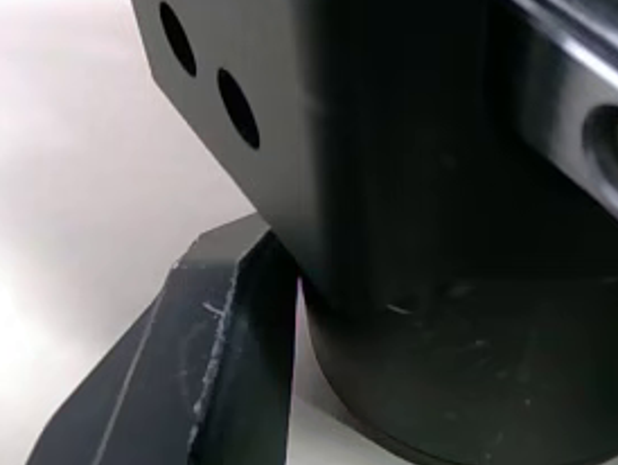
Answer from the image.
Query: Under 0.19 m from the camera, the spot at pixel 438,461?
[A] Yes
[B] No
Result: [A] Yes
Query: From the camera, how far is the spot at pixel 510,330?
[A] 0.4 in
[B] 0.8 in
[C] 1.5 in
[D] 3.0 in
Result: [D] 3.0 in
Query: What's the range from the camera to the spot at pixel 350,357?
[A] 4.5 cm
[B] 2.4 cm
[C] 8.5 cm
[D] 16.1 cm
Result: [C] 8.5 cm
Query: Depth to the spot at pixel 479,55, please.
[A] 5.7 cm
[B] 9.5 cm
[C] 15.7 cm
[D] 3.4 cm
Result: [A] 5.7 cm
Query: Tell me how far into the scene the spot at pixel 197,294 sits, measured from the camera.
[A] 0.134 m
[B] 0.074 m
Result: [B] 0.074 m
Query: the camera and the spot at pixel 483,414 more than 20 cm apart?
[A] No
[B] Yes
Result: [A] No
